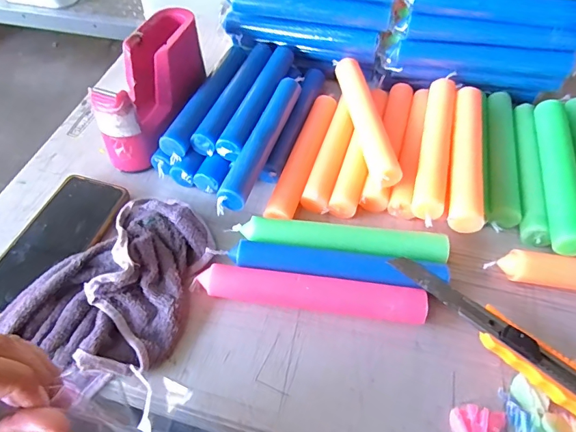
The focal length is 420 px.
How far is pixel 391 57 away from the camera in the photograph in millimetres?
504

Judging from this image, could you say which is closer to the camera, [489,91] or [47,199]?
[47,199]

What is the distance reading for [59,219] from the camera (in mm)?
416

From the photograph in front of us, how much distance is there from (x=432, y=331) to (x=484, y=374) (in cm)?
4.9

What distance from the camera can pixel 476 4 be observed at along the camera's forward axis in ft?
1.512

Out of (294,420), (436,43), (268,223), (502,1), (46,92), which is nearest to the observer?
(294,420)

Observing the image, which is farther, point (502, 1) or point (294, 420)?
point (502, 1)

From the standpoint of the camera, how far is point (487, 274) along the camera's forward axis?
40.1cm

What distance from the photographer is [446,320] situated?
372 mm

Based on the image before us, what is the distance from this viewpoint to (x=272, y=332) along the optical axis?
1.182ft

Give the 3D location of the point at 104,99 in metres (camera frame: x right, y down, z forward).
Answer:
(-0.180, -0.114, 0.402)

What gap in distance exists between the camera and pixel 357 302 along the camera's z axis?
1.163 ft

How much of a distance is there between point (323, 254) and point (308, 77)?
0.279 metres

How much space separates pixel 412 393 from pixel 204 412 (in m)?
0.163

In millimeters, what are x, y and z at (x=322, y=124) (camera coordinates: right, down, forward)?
(40, -107, 496)

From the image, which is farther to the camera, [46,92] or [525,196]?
[46,92]

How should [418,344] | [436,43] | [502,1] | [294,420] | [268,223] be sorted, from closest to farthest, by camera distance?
[294,420] < [418,344] < [268,223] < [502,1] < [436,43]

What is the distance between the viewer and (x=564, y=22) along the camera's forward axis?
0.454m

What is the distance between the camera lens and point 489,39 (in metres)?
0.491

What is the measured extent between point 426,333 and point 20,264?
37.9cm

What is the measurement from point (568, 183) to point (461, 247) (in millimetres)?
115

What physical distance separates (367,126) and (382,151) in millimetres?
41

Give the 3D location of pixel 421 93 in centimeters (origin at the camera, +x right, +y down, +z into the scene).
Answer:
(16.7, -15.2, 53.4)
